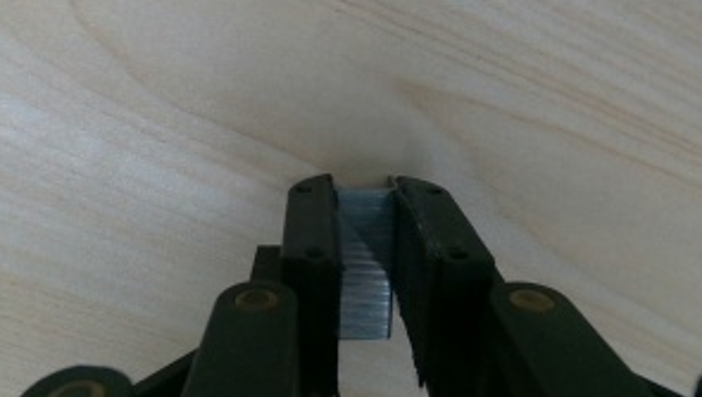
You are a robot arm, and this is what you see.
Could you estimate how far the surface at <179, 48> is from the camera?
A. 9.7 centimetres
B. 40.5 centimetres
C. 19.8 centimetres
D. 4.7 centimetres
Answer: A.
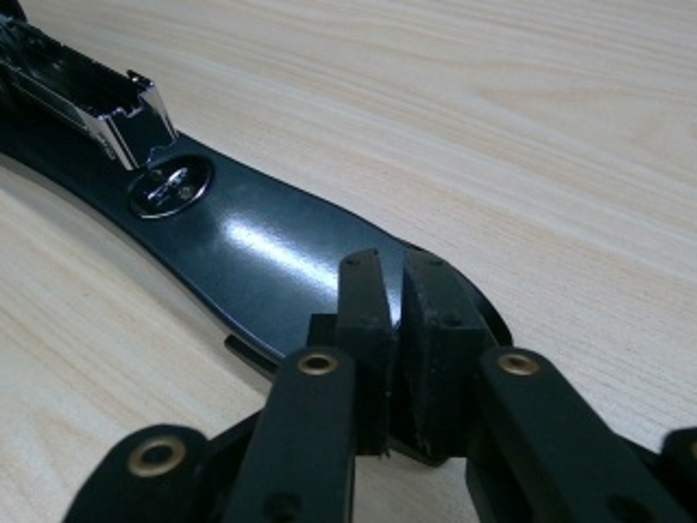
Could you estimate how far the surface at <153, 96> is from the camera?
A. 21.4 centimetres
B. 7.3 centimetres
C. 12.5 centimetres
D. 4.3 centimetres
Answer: C.
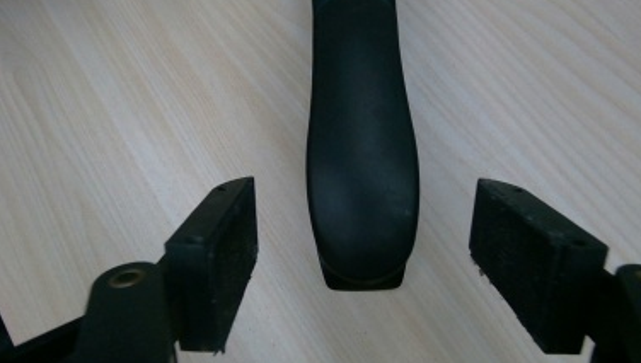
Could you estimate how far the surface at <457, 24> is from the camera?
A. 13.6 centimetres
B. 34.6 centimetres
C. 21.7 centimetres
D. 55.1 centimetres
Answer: C.
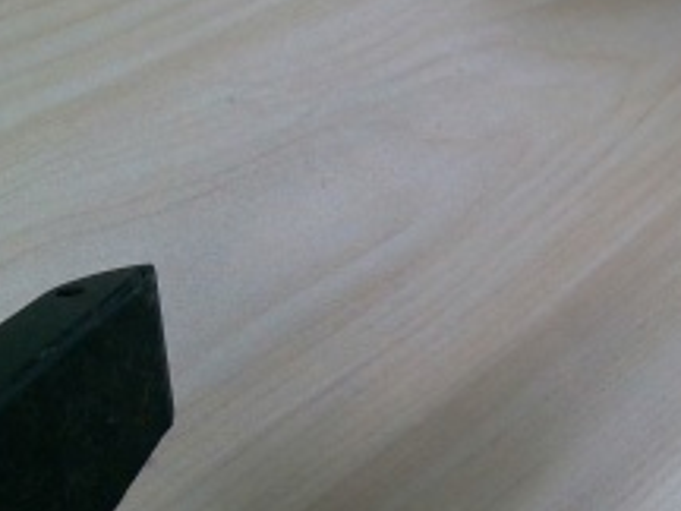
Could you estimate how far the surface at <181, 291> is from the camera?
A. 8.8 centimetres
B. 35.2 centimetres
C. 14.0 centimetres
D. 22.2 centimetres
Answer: C.
